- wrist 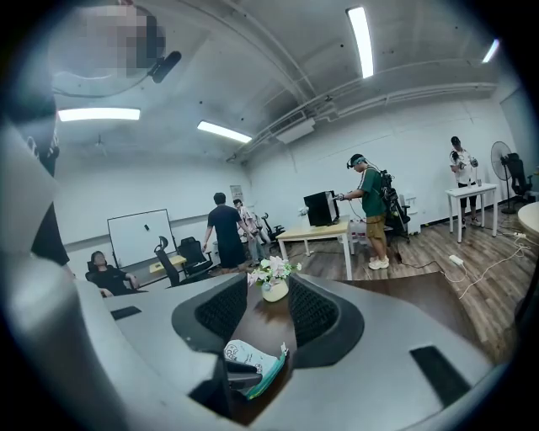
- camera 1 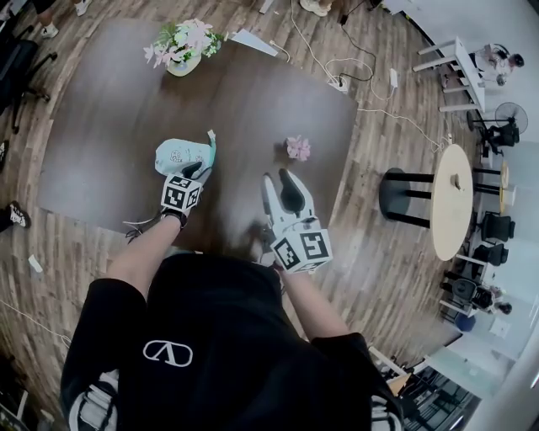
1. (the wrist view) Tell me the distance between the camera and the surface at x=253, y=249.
Approximately 2.78 metres.
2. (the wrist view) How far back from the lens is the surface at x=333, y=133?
About 2.66 metres from the camera.
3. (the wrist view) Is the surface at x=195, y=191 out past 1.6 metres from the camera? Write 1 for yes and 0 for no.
1
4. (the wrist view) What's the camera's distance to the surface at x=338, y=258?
Looks like 2.10 metres.
